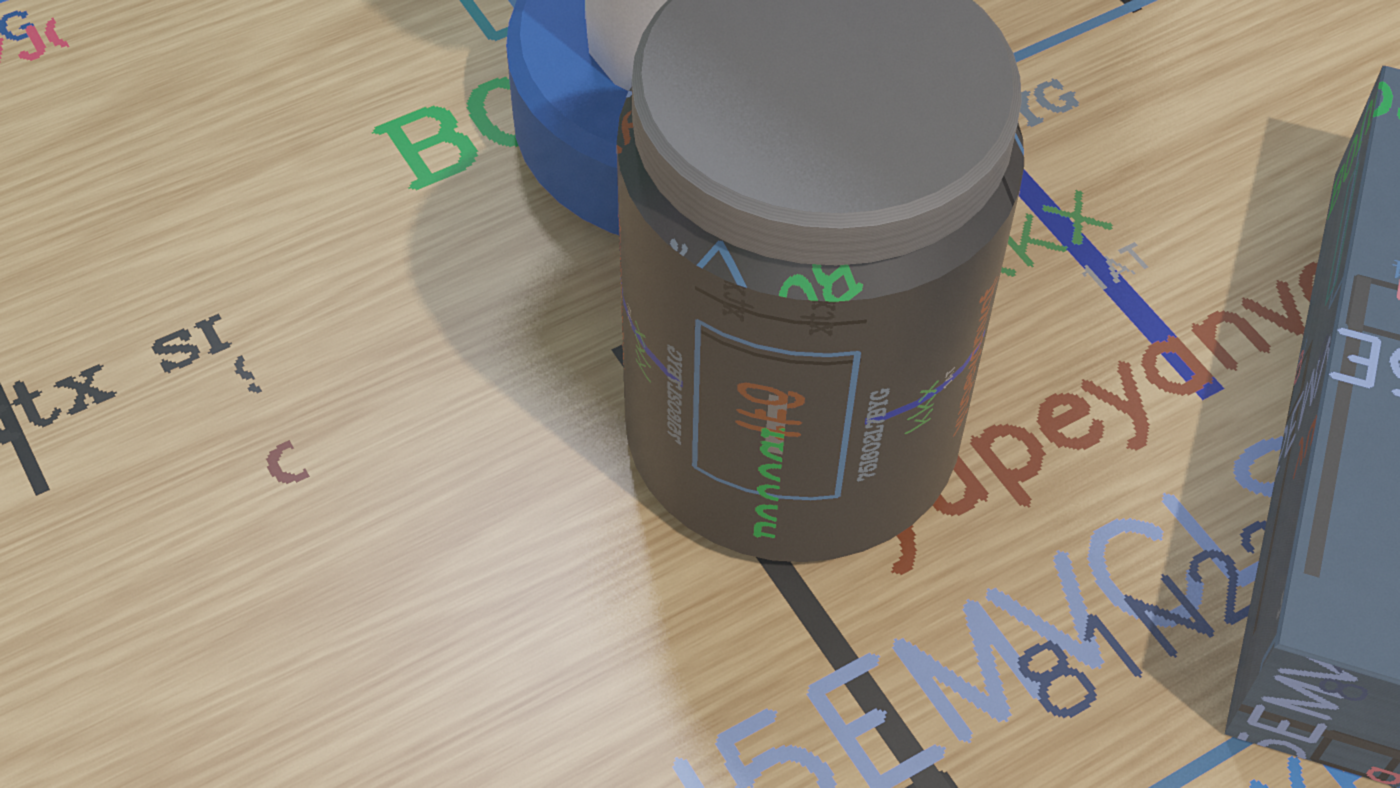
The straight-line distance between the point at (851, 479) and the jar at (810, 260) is 7.6 centimetres.
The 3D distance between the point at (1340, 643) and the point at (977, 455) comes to 10.9 centimetres.
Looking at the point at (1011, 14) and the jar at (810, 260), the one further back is the point at (1011, 14).
